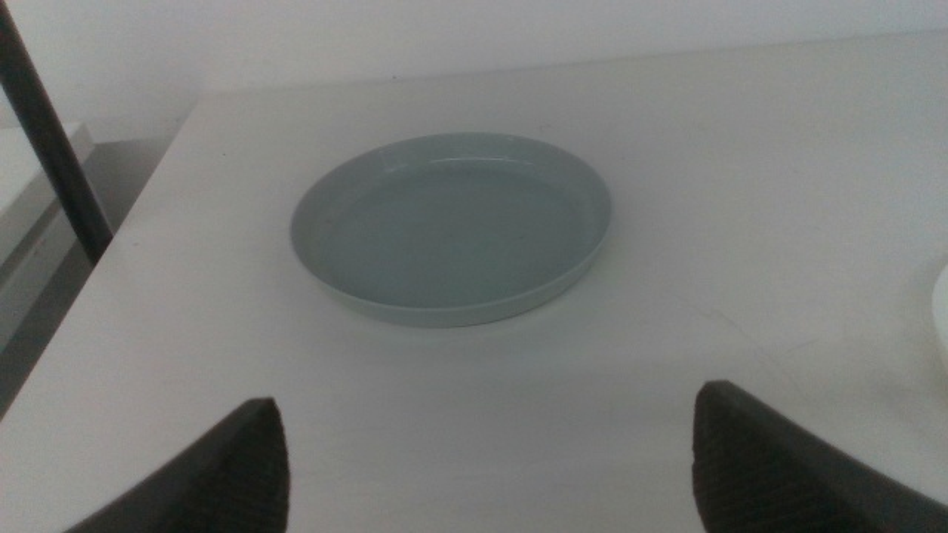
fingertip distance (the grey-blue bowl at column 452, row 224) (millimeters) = 295
